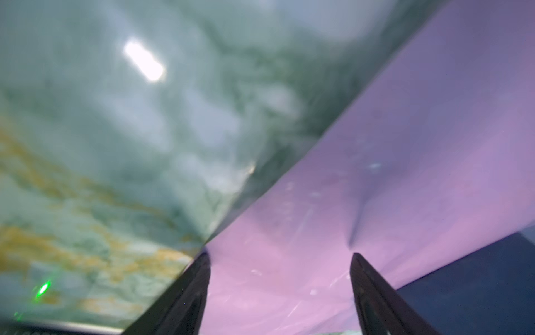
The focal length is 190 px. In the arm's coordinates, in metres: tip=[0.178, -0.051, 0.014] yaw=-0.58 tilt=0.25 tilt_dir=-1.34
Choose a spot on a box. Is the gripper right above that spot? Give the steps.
Box: at (477, 284)
Where the gripper would land: (274, 246)
Offset right in the image ≈ 0.153 m
Offset up in the image ≈ -0.064 m
Image right, in the arm's axes = (cos(yaw), sin(yaw)) = (cos(-0.58), sin(-0.58)) = (0.836, -0.548)
Image up, in the arm's axes = (-sin(yaw), cos(yaw)) = (0.548, 0.836)
Move = offset right × image right + offset up × image up = 0.153 × (0.836, -0.548) + (-0.064) × (0.548, 0.836) = (0.093, -0.137) m
Goal = tip + move = (0.178, -0.051) + (0.093, -0.137) = (0.271, -0.188) m
Distance to move = √(0.093² + (-0.137)²) = 0.166 m
Lined up (within 0.02 m)? 0.166 ≥ 0.02, so no
